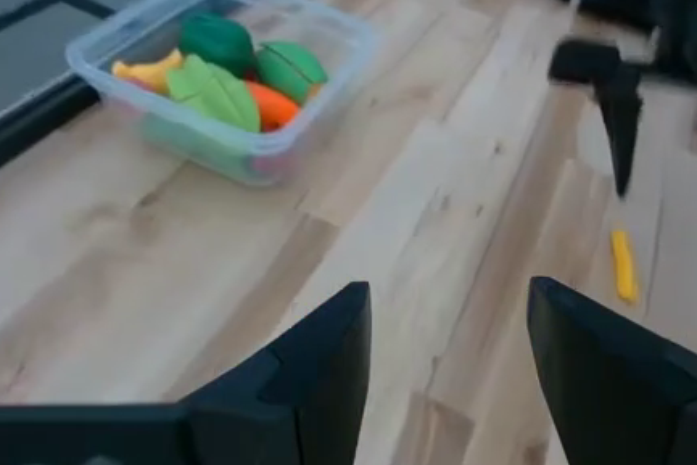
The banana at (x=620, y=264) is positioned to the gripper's right.
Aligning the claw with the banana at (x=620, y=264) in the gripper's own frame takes 15.5 cm right and 11.5 cm down.
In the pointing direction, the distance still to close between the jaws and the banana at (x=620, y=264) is 25.7 cm.
